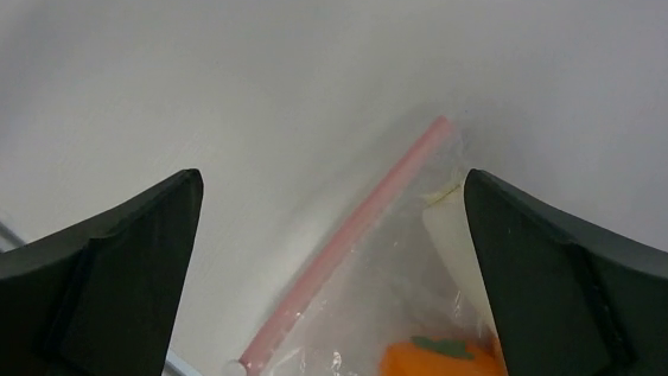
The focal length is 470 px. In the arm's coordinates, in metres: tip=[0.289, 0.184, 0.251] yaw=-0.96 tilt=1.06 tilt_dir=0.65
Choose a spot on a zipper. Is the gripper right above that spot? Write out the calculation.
Zipper: at (356, 235)
Spot straight below the gripper: (354, 198)
Offset right in the picture ≈ 0.001 m
Offset up in the picture ≈ -0.030 m
Picture right, in the arm's axes = (cos(yaw), sin(yaw)) = (cos(-0.96), sin(-0.96)) = (0.574, -0.819)
Picture up, in the arm's axes = (-sin(yaw), cos(yaw)) = (0.819, 0.574)
Move = offset right × picture right + offset up × picture up = 0.001 × (0.574, -0.819) + (-0.030) × (0.819, 0.574) = (-0.024, -0.018) m
New position = tip + move = (0.289, 0.184) + (-0.024, -0.018) = (0.265, 0.166) m
Length of the move = √((-0.024)² + (-0.018)²) = 0.030 m
Lined up (within 0.02 m)? 0.030 ≥ 0.02, so no
